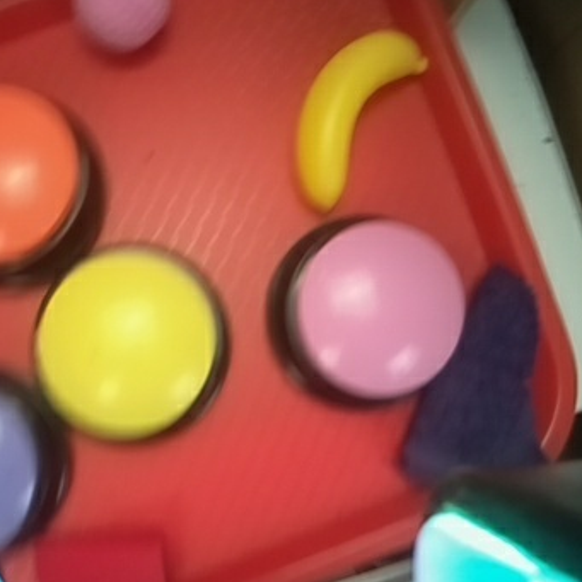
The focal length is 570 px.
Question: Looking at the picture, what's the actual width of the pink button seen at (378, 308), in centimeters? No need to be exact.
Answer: Approx. 8 centimeters.

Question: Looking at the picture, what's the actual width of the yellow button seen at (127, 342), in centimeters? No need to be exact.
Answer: Approx. 8 centimeters.

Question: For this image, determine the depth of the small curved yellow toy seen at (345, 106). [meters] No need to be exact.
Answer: Approx. 0.25 meters.

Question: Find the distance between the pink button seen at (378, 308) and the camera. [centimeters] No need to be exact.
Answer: Approx. 23 centimeters.

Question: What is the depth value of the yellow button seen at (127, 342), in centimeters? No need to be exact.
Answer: Approx. 22 centimeters.

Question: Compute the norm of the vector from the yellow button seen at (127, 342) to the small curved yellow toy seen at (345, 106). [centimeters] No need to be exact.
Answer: Approx. 14 centimeters.

